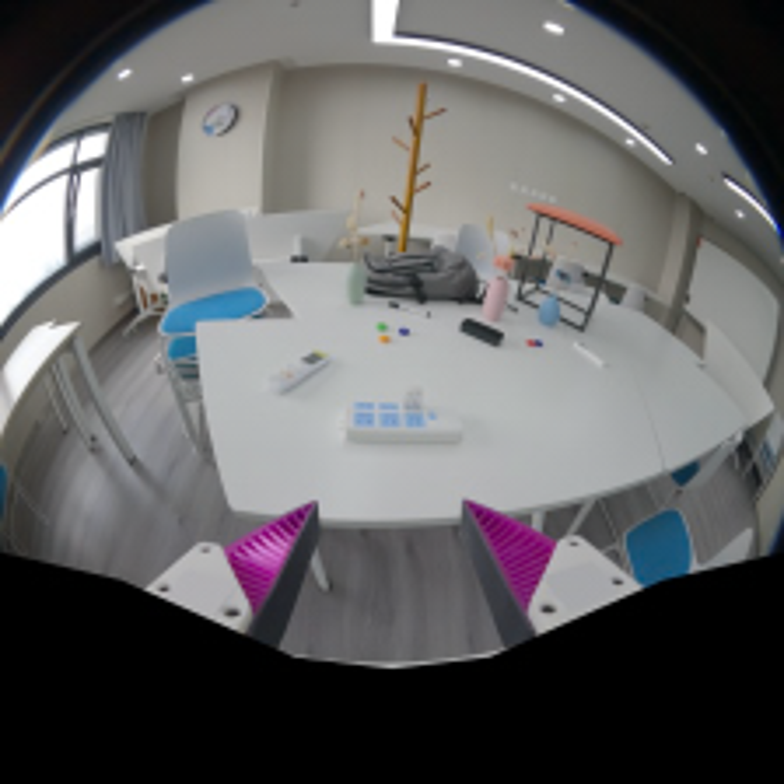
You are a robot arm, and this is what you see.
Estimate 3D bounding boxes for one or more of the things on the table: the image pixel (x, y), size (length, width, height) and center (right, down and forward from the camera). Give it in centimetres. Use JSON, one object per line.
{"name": "white remote control", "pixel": [365, 421], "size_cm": [20.6, 7.3, 3.4], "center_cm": [2.1, 6.3, 56.3]}

